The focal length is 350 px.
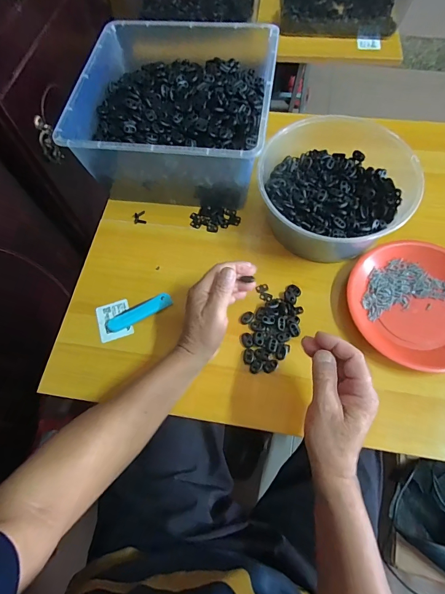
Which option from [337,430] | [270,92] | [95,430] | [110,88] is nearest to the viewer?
[337,430]

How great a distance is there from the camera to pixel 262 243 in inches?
22.47

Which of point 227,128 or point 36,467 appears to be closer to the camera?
point 36,467

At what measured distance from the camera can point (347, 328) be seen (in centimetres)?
49.4

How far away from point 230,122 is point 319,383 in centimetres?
42.3

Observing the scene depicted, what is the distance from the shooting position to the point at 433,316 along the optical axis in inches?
19.65

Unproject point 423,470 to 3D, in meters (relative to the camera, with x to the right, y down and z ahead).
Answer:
(0.371, 0.319, 0.637)

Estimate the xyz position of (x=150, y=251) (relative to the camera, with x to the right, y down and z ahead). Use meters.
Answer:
(-0.119, -0.075, 0.568)

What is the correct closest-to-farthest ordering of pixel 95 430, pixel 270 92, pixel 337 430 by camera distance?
pixel 337 430 < pixel 95 430 < pixel 270 92

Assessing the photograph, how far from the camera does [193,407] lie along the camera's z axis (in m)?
0.490

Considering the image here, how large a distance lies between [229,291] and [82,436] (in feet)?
0.749

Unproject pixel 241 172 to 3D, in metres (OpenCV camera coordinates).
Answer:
(0.029, -0.184, 0.510)

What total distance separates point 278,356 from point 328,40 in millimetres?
758

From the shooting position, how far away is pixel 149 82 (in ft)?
1.958

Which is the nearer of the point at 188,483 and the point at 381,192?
the point at 188,483

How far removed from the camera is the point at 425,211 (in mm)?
569

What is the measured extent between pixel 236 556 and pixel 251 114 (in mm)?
624

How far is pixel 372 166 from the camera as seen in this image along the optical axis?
0.564m

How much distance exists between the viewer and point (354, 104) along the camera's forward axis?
1.623 meters

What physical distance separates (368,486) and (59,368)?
1.662 feet

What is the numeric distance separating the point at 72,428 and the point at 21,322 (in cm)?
42.6

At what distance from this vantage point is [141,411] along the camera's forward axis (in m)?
0.390

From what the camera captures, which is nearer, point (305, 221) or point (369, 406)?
point (369, 406)
